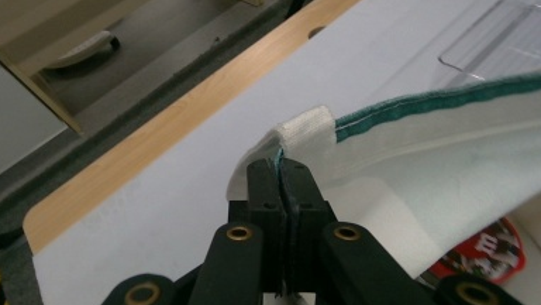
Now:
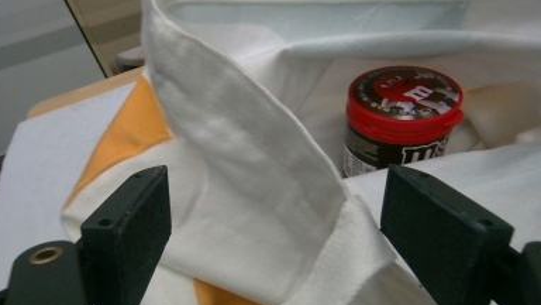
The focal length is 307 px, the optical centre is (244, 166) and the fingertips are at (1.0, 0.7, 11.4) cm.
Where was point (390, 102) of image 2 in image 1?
[469, 260]
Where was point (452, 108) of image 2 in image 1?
[519, 256]
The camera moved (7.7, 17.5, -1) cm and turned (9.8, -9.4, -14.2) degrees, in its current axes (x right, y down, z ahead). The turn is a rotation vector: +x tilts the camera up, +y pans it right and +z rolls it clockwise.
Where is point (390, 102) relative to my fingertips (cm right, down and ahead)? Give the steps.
Match in image 1: (469, 260)
Lens distortion: small
Without the rotation = (469, 260) rotated by (-9.8, 9.4, 14.2) degrees = (539, 417)
Parallax in y = 417 − 102 = 315 px
Pixels from centre = 417 − 166 = 251 px
Depth = (focal length × move down − pixels from centre × move ahead) / parallax = (307 × 17.5 − 251 × (-1)) / 315 = (5372.5 − (-251)) / 315 = 5623.5 / 315 = 17.9 cm
Right of the camera ≈ 8.6 cm
Down from the camera ≈ -3.8 cm
Offset = (right, down, depth) − fingertips = (8.6, -3.8, 17.9) − (1.0, 0.7, 11.4) = (7.6, -4.5, 6.5) cm
Would closing now pinch that exact spot? no
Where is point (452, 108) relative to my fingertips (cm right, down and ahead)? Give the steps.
Match in image 1: (519, 256)
Lens distortion: small
Without the rotation = (519, 256) rotated by (-9.8, 9.4, 14.2) degrees = (613, 436)
Parallax in y = 436 − 108 = 328 px
Pixels from centre = 436 − 166 = 270 px
Depth = (focal length × move down − pixels from centre × move ahead) / parallax = (307 × 17.5 − 270 × (-1)) / 328 = (5372.5 − (-270)) / 328 = 5642.5 / 328 = 17.2 cm
Right of the camera ≈ 11.8 cm
Down from the camera ≈ -3.3 cm
Offset = (right, down, depth) − fingertips = (11.8, -3.3, 17.2) − (1.0, 0.7, 11.4) = (10.8, -4.0, 5.8) cm
Would closing now pinch that exact spot? no
